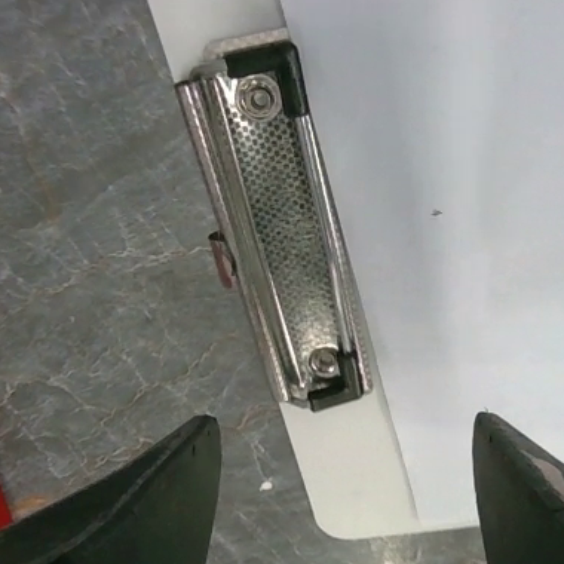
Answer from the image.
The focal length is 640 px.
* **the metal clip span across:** 3 cm
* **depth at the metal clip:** 17 cm
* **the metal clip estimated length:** 10 cm
